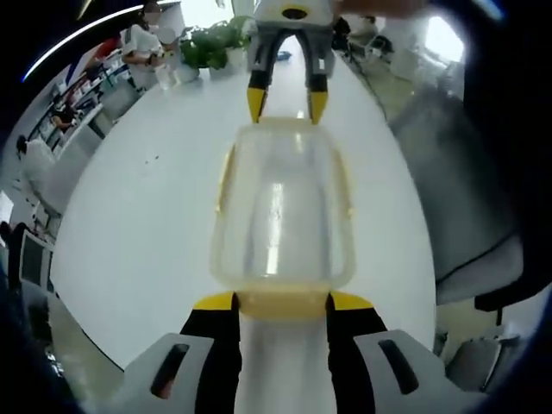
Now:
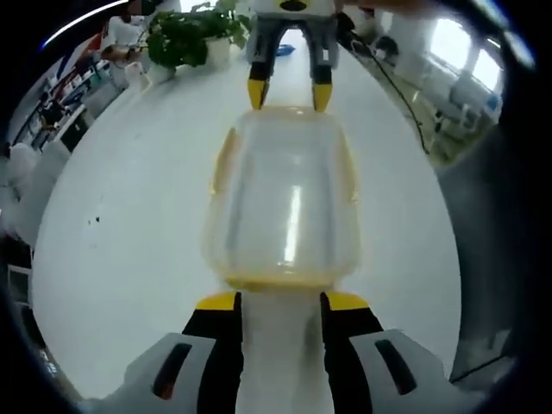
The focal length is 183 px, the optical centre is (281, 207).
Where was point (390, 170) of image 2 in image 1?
[348, 119]
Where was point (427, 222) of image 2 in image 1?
[375, 143]
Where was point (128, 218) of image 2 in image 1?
[187, 150]
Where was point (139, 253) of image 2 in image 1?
[196, 163]
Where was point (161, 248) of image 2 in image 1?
[214, 157]
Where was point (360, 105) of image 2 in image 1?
[335, 90]
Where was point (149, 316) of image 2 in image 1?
[200, 192]
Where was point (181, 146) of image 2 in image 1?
[221, 114]
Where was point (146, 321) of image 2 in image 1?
[196, 196]
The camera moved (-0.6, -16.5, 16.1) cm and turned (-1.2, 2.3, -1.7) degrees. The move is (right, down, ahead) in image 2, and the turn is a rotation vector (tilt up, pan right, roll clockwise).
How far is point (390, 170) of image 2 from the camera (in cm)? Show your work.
Match in image 1: (348, 119)
Lens distortion: too large to triangulate
Depth ≈ 23.6 cm
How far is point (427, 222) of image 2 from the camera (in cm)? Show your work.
Match in image 1: (375, 143)
Lens distortion: too large to triangulate
Depth ≈ 19.5 cm
